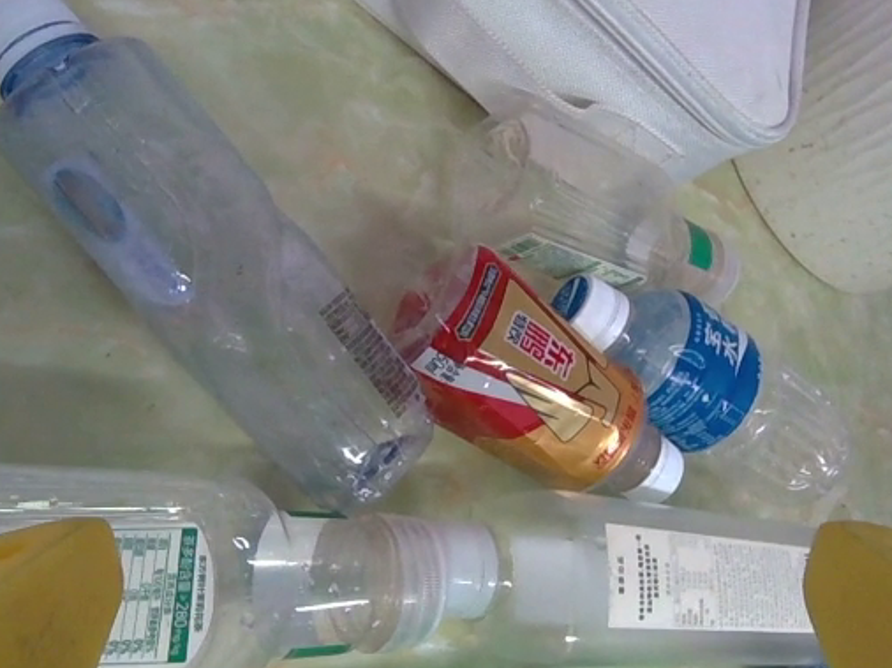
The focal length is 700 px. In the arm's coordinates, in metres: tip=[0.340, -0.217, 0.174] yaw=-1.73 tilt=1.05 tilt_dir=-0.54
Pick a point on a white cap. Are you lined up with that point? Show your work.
White cap: at (420, 586)
Spot straight below the gripper: (235, 551)
Error right in the picture ≈ 0.059 m
Error up in the picture ≈ -0.007 m
Picture right, in the arm's axes = (cos(yaw), sin(yaw)) = (cos(-1.73), sin(-1.73)) = (-0.159, -0.987)
Picture up, in the arm's axes = (-sin(yaw), cos(yaw)) = (0.987, -0.159)
Move = error right × picture right + error up × picture up = 0.059 × (-0.159, -0.987) + (-0.007) × (0.987, -0.159) = (-0.016, -0.057) m
Goal = tip + move = (0.340, -0.217) + (-0.016, -0.057) = (0.324, -0.274) m
Distance to move = √((-0.016)² + (-0.057)²) = 0.059 m
Lined up (within 0.02 m)? 0.059 ≥ 0.02, so no
